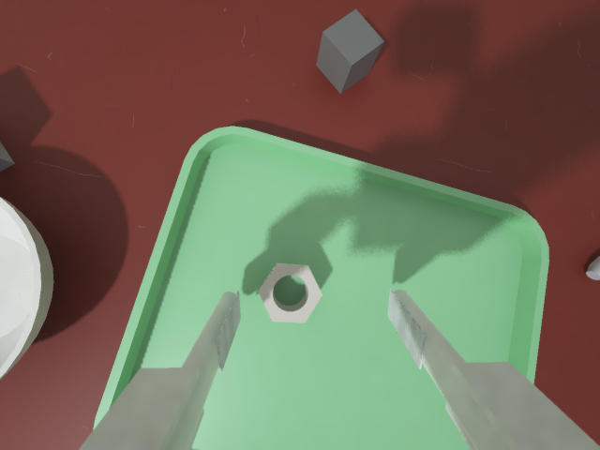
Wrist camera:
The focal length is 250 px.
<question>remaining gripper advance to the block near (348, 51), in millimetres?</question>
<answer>51 millimetres</answer>
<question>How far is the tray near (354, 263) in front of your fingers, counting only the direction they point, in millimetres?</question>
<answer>28 millimetres</answer>
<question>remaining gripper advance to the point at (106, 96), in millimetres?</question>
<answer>60 millimetres</answer>
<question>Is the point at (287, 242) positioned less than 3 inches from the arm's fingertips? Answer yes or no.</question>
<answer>yes</answer>
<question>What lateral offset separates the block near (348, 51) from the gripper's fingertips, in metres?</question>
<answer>right by 0.023 metres</answer>
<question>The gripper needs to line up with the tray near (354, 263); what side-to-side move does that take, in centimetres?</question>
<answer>right by 2.8 centimetres</answer>
